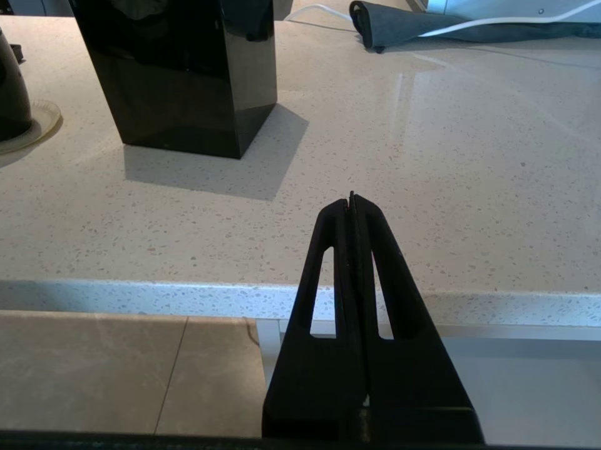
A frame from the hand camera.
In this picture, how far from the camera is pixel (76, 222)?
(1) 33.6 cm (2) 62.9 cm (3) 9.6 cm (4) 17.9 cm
(1) 33.6 cm
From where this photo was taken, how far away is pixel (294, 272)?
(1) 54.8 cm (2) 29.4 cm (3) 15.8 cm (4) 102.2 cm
(2) 29.4 cm
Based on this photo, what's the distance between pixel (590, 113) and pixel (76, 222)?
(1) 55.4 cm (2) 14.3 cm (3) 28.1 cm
(1) 55.4 cm
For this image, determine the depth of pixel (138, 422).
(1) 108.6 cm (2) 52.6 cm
(1) 108.6 cm
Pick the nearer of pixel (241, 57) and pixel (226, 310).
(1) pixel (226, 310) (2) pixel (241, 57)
(1) pixel (226, 310)
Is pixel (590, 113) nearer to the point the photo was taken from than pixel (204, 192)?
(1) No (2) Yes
(1) No
